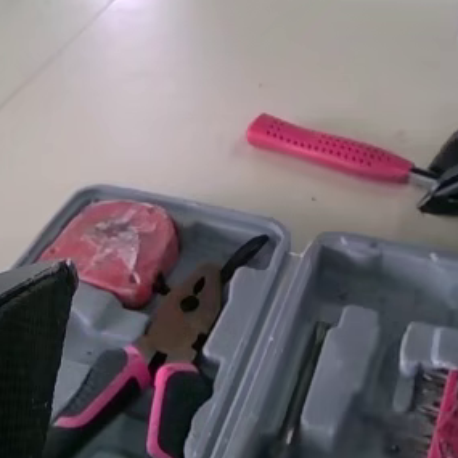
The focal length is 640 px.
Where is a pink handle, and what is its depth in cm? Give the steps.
Location: (354, 158)
Endpoints: (249, 127), (408, 173)
Apparent size = √((408 − 249)² + (173 − 127)²) = 166 px
Actual size ≈ 9.9 cm
Depth = focal length × actual size ÷ apparent size = 640 × 9.9 ÷ 166 = 38.2 cm
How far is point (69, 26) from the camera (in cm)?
53.0
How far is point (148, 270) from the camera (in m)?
0.29
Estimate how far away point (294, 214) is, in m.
0.34
